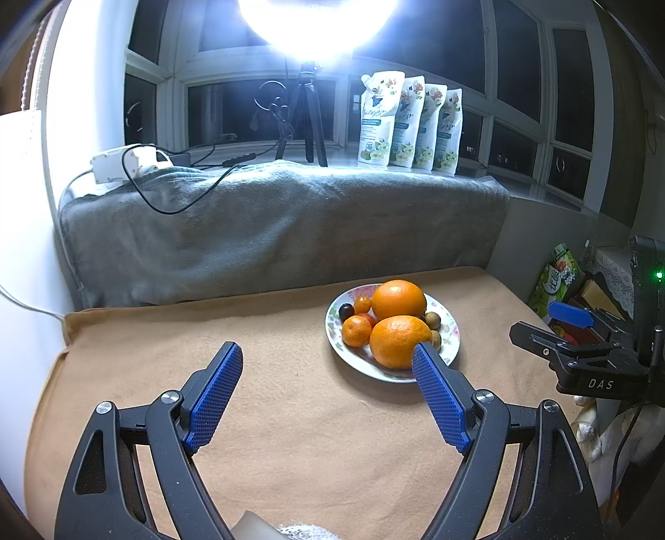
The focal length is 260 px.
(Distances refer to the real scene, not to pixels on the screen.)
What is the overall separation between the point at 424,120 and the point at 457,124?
86 mm

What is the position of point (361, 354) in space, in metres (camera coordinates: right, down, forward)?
(0.042, 0.094, 0.299)

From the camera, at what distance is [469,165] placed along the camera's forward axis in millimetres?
1204

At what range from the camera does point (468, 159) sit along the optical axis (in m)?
1.205

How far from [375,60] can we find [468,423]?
1.248 m

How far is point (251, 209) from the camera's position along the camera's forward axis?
0.317 metres

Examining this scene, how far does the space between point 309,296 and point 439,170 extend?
46.0 centimetres

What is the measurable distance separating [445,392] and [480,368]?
269mm

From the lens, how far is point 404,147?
1.662 ft

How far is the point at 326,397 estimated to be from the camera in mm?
257

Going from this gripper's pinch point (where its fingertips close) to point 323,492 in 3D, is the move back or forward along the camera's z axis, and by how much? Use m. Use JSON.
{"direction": "forward", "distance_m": 0.035}

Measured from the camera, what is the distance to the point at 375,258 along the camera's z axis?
1.343 feet

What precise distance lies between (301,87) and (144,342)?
476 mm

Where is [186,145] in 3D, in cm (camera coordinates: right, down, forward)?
(-58.8, -54.7, 85.1)

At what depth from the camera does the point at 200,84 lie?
72.5cm

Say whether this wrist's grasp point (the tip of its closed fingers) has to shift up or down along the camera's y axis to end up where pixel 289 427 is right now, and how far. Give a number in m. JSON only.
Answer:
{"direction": "down", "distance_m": 0.118}

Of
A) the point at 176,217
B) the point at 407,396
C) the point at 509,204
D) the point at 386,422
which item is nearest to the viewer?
the point at 386,422

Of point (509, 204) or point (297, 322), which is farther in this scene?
point (509, 204)

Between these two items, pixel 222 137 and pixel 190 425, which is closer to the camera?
pixel 190 425

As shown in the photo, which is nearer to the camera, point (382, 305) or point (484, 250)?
point (382, 305)

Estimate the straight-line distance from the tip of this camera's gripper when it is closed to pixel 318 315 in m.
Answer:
0.238

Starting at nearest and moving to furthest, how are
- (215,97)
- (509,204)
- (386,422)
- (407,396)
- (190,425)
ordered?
1. (190,425)
2. (386,422)
3. (407,396)
4. (509,204)
5. (215,97)

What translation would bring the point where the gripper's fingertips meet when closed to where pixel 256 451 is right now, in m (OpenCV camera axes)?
(-0.068, 0.134, 0.067)

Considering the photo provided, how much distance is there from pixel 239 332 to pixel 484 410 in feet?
1.046

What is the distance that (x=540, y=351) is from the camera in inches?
4.91

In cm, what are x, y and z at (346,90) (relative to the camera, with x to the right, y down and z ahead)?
(8.1, -80.4, 89.2)

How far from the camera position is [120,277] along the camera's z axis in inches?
12.08
